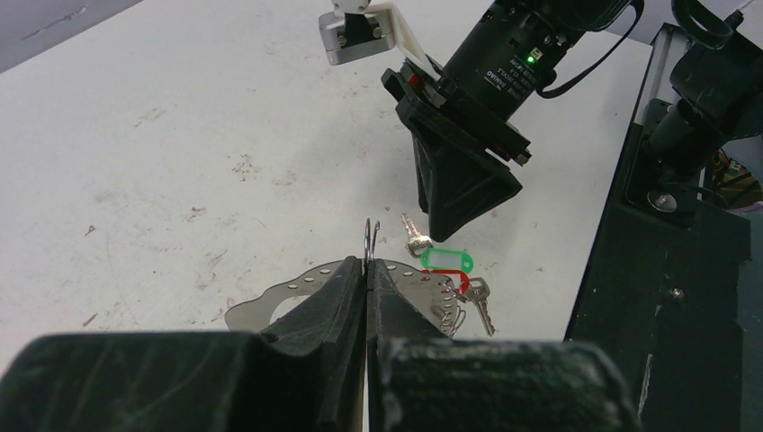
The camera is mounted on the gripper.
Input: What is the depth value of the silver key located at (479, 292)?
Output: Around 34.7 centimeters.
